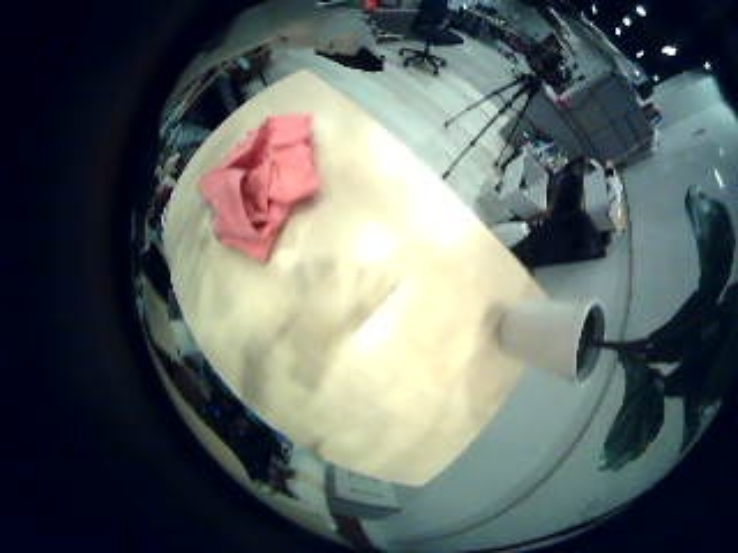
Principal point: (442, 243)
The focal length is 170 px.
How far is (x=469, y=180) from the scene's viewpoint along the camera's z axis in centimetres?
143.5

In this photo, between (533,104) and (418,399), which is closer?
(418,399)

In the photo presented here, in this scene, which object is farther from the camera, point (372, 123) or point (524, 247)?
point (524, 247)

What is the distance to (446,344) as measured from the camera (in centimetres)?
34.7

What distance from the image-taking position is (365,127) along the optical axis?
0.37 metres

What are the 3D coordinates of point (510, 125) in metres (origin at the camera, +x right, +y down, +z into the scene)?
(0.746, -1.300, 1.596)

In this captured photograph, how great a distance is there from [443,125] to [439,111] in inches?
8.41

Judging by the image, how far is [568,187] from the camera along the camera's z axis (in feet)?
3.50

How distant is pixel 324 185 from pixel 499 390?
66.8 centimetres

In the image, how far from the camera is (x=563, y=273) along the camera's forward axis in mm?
1084

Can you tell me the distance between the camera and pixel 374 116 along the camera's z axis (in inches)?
47.78

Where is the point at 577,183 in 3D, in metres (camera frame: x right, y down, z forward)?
(0.983, -0.442, 1.021)

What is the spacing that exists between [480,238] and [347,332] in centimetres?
36.8

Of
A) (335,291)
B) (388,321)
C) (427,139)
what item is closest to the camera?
(335,291)

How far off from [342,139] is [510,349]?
0.64m

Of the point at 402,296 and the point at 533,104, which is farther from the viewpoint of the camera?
the point at 533,104

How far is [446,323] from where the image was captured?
357mm

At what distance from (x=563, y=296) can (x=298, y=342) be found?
128.5 cm

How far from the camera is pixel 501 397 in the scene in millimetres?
368

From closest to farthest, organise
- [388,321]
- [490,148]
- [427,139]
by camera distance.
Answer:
[388,321] < [427,139] < [490,148]

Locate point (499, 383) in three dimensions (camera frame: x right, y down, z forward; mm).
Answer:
(153, 380, 374)

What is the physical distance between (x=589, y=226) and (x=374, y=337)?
1.17 metres

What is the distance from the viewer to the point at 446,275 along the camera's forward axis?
1.245ft
